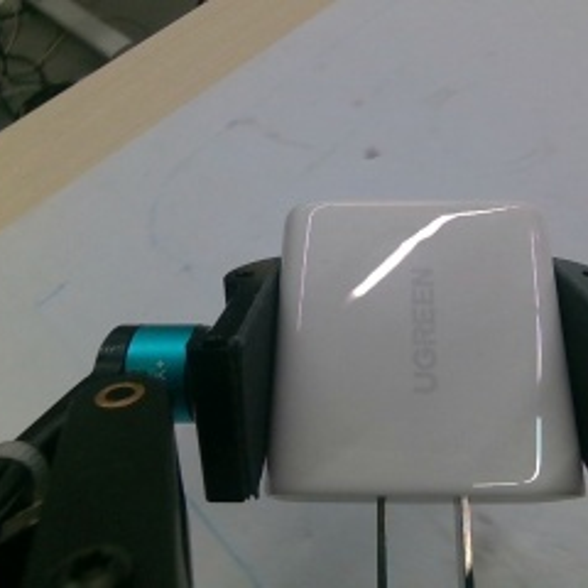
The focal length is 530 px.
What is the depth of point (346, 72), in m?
0.28
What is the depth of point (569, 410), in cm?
8.8
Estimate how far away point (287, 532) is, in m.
0.17
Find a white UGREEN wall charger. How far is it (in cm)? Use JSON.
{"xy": [420, 410], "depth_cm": 8.7}
